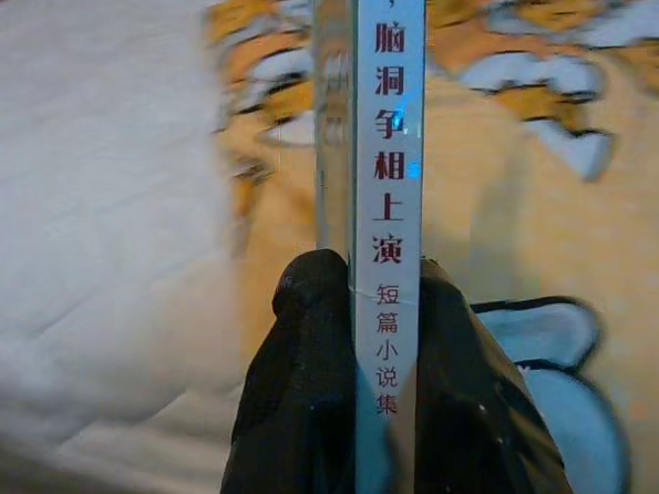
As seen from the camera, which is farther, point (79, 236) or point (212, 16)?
point (212, 16)

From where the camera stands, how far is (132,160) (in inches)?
18.85

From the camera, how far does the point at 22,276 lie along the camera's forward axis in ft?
1.299

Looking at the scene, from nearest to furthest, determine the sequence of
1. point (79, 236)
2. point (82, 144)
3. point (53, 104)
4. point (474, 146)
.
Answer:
point (474, 146) → point (79, 236) → point (82, 144) → point (53, 104)

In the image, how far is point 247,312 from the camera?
1.018 feet

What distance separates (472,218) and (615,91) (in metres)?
0.213

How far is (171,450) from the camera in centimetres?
34.2

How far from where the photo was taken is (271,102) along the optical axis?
0.456 metres

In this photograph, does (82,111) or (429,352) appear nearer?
(429,352)

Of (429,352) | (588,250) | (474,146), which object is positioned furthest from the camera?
(474,146)

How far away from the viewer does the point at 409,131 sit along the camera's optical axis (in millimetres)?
65

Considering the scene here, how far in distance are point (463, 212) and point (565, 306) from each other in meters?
0.094

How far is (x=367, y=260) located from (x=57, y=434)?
417mm

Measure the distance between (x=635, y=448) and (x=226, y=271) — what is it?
273 millimetres

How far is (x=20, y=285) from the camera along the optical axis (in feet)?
1.284

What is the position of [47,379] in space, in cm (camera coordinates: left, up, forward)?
(22.6, -10.6, 35.9)

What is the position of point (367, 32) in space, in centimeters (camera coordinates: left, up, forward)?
(-0.5, 3.1, 6.4)

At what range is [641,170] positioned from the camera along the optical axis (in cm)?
33.5

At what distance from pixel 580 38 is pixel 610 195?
0.256 metres

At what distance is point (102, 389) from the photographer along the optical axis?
34.6 cm

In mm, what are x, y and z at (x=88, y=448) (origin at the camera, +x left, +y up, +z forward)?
(200, -167, 372)

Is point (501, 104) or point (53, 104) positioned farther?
point (53, 104)
